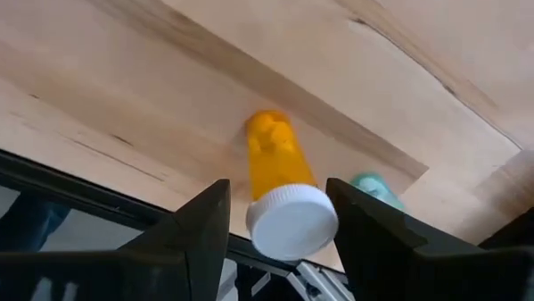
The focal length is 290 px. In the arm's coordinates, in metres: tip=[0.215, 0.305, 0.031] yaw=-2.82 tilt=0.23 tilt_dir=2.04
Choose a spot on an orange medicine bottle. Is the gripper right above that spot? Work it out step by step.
Orange medicine bottle: at (291, 213)
Where the gripper would land: (282, 189)
Offset right in the picture ≈ 0.000 m
Offset up in the picture ≈ 0.009 m (measured parallel to the ground, though from here the point appears below the landing spot)
Picture right, in the arm's axes = (cos(yaw), sin(yaw)) = (cos(-2.82), sin(-2.82)) = (-0.949, -0.316)
Picture up, in the arm's axes = (-sin(yaw), cos(yaw)) = (0.316, -0.949)
Move = offset right · picture right + offset up · picture up = 0.000 · (-0.949, -0.316) + 0.009 · (0.316, -0.949) = (0.003, -0.009) m
Target = tip + move = (0.215, 0.305) + (0.003, -0.009) = (0.218, 0.296) m
Length of the move = √(0.003² + (-0.009)²) = 0.009 m
Lined up (within 0.02 m)? 0.009 < 0.02, so yes
